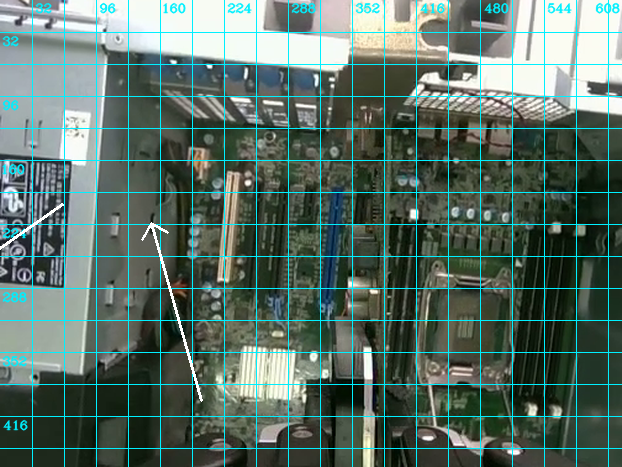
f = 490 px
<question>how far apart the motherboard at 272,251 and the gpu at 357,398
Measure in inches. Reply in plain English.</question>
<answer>My estimate is 10.6 in.</answer>
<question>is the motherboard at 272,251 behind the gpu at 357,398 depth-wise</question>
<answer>Yes.</answer>
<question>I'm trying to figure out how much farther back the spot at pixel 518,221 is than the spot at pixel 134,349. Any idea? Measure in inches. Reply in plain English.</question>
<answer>My estimate is 3.1 in.</answer>
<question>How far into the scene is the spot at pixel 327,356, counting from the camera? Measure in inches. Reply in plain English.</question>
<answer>It's roughly 15.5 in from the lens.</answer>
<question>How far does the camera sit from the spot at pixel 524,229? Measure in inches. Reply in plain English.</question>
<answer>Maybe 15.3 in.</answer>
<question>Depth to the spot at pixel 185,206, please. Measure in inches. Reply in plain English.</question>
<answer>Looks like 15.2 in.</answer>
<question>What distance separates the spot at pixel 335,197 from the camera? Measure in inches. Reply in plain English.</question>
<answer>I'd estimate 15.0 in.</answer>
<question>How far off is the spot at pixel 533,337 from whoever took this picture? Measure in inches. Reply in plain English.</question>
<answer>15.3 in or so.</answer>
